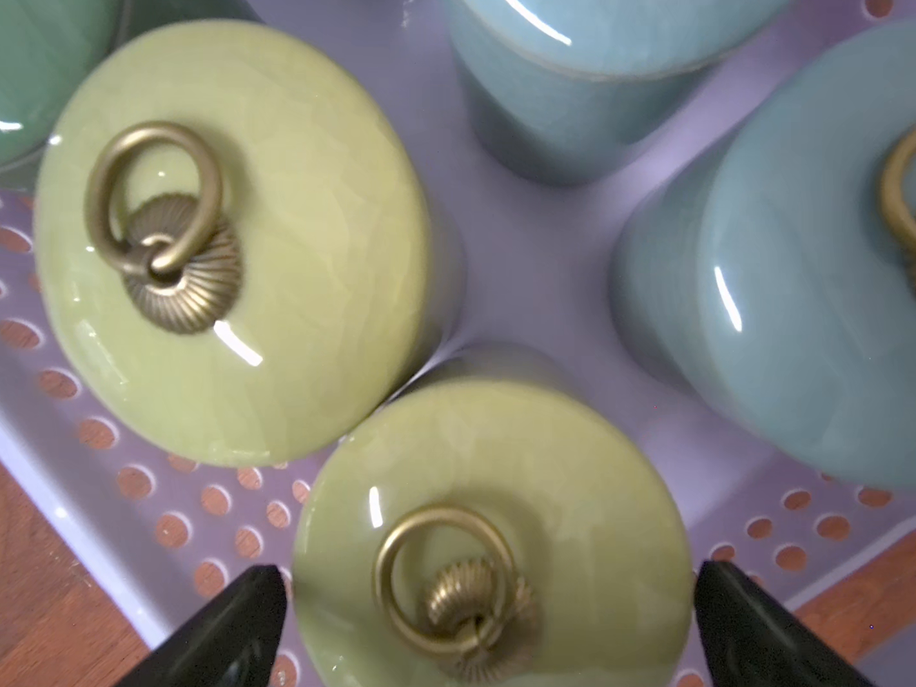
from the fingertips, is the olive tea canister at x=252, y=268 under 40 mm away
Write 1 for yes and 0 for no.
0

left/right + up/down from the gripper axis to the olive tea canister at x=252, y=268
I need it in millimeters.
40 mm to the left and 66 mm up

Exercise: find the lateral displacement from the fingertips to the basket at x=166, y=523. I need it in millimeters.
80 mm to the left

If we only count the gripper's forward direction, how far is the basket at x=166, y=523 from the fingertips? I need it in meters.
~0.013 m

